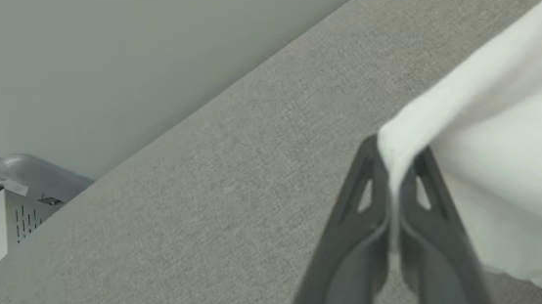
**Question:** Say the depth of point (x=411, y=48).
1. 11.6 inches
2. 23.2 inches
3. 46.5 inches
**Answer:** 1

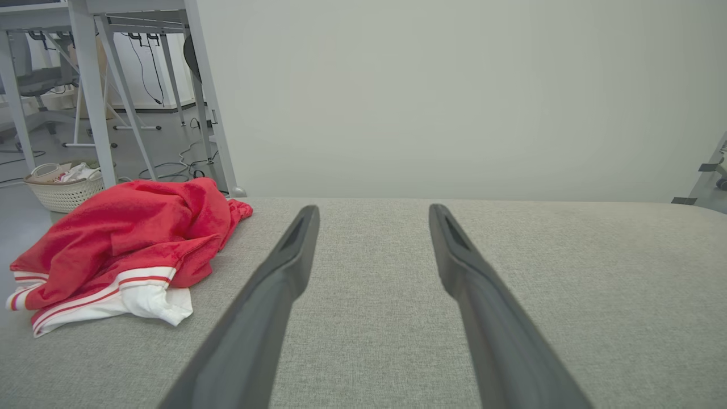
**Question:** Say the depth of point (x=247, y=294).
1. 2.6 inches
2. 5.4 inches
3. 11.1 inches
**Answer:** 1

